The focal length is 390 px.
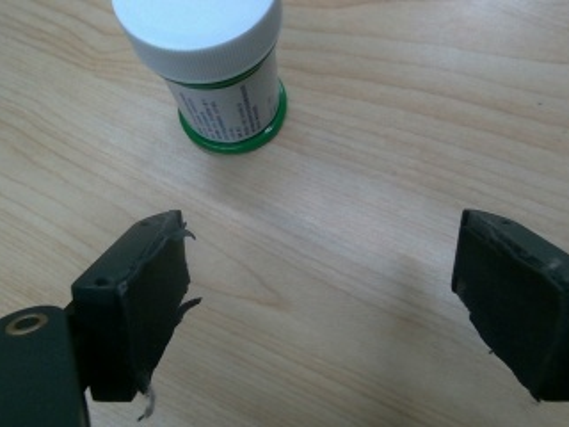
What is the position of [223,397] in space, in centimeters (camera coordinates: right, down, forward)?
(-1.8, 5.4, 11.2)

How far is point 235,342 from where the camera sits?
0.383 feet

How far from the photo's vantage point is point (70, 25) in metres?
0.155

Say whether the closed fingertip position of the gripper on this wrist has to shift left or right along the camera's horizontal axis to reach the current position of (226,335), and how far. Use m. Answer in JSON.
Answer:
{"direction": "left", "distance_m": 0.028}

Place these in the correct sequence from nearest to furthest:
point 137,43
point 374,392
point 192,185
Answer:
point 137,43 < point 374,392 < point 192,185

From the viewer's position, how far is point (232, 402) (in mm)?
112

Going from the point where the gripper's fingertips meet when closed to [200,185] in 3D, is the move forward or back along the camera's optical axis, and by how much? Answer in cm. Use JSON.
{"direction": "forward", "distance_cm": 2.0}

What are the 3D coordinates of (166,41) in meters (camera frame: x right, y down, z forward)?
(-0.026, -0.038, 0.085)

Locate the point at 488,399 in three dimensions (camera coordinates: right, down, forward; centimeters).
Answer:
(5.8, 5.3, 10.9)

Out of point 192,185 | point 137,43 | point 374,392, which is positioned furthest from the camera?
point 192,185

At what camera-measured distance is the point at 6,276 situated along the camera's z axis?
0.126 meters

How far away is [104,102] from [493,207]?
142mm

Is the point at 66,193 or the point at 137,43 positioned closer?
the point at 137,43

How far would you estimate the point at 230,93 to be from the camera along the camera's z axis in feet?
0.333

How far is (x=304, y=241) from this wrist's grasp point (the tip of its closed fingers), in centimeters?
1.3

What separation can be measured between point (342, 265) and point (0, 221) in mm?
116

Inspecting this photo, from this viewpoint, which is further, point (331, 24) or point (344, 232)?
point (331, 24)

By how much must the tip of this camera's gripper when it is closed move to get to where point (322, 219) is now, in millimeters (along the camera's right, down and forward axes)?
(2, -4, 14)

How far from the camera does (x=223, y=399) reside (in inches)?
4.42

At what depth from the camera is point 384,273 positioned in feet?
0.395

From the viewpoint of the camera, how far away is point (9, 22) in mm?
157

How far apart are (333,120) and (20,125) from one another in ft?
0.378

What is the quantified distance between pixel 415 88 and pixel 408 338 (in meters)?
0.087

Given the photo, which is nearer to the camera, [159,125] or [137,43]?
[137,43]

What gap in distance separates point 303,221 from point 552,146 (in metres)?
0.089

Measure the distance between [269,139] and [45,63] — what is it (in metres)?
0.095

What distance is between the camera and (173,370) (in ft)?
0.378
